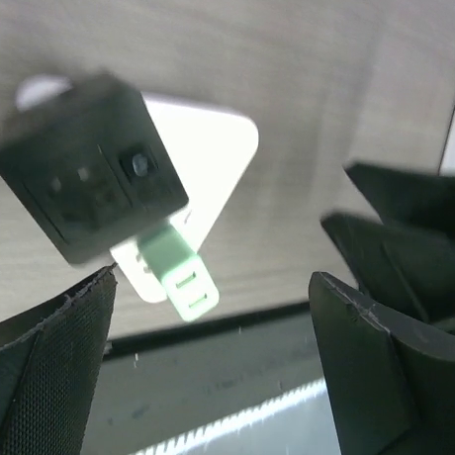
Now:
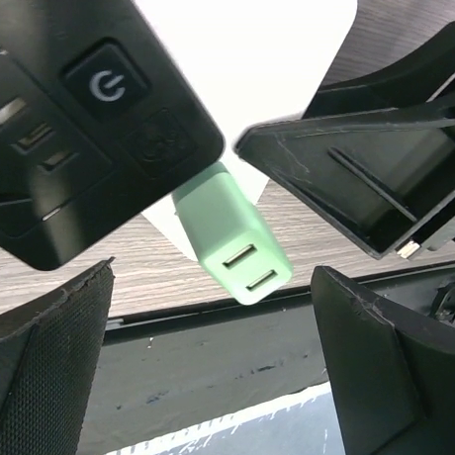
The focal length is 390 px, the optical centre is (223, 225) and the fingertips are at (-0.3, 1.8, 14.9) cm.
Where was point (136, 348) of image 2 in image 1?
[123, 365]
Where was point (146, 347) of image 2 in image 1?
[132, 364]
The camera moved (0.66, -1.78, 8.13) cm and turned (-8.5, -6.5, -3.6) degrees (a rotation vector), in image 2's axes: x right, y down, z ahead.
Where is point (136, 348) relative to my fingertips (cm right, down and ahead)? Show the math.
In image 1: (123, 365)
Lens distortion: small
Corrected for the turn = (123, 365) rotated by (8.5, 6.5, 3.6) degrees = (166, 295)
Shift in y = 295 - 348 = -53 px
Pixels from centre = 295 - 225 = 70 px
Depth = (focal length * move down - pixels from centre * move ahead) / shift = (390 * (-1.78) - 70 * 8.13) / (-53) = (-694.2 - 569.1) / (-53) = -1263.3 / (-53) = 23.8 cm
Right of the camera = (x - centre x) * depth / focal length = (136 - 223) * 23.8 / 390 = -5.3 cm
Down from the camera = (y - centre y) * depth / focal length = (348 - 225) * 23.8 / 390 = 7.5 cm
Offset = (right, down, depth) - fingertips = (-5.3, 7.5, 23.8) - (-0.3, 1.8, 14.9) = (-5.0, 5.7, 8.9) cm
If I closed now, would that point be between the fingertips? no
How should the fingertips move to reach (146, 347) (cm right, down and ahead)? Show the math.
In image 1: (132, 364)
Lens distortion: small
Corrected for the turn = (132, 364) rotated by (8.5, 6.5, 3.6) degrees = (174, 295)
Shift in y = 295 - 347 = -52 px
Pixels from centre = 295 - 225 = 70 px
Depth = (focal length * move down - pixels from centre * move ahead) / shift = (390 * (-1.78) - 70 * 8.13) / (-52) = (-694.2 - 569.1) / (-52) = -1263.3 / (-52) = 24.3 cm
Right of the camera = (x - centre x) * depth / focal length = (146 - 223) * 24.3 / 390 = -4.8 cm
Down from the camera = (y - centre y) * depth / focal length = (347 - 225) * 24.3 / 390 = 7.6 cm
Offset = (right, down, depth) - fingertips = (-4.8, 7.6, 24.3) - (-0.3, 1.8, 14.9) = (-4.5, 5.8, 9.4) cm
If I closed now, would that point be between the fingertips? no
